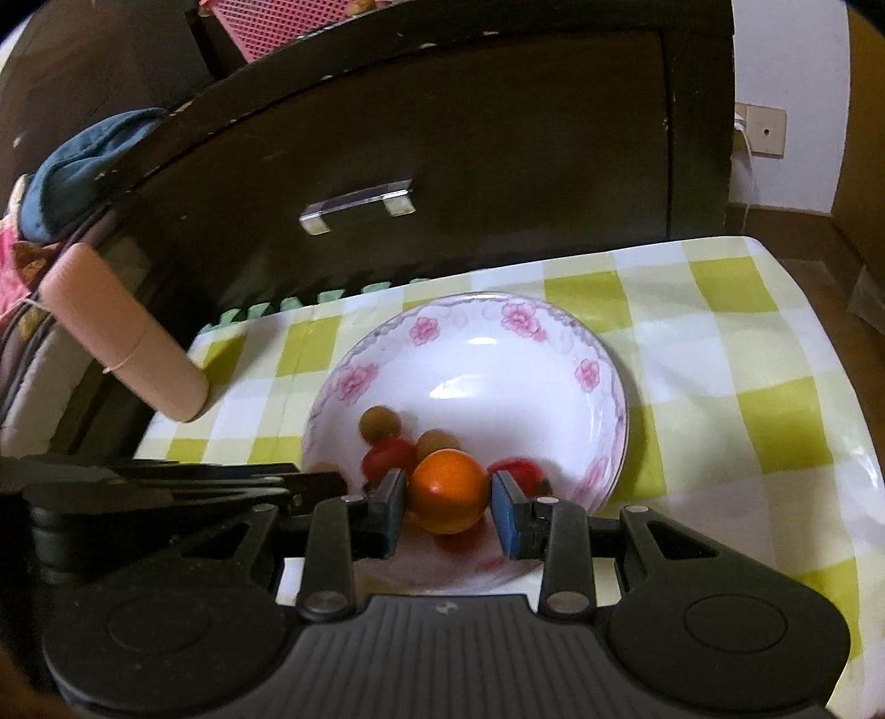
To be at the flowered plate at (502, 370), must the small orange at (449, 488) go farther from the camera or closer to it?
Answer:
Farther
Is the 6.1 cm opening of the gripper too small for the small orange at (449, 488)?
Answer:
Nope
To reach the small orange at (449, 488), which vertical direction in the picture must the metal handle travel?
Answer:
Down
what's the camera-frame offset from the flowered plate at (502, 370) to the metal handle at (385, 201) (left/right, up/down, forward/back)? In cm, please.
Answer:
Left 7.7 cm; up 11.9 cm; forward 1.3 cm
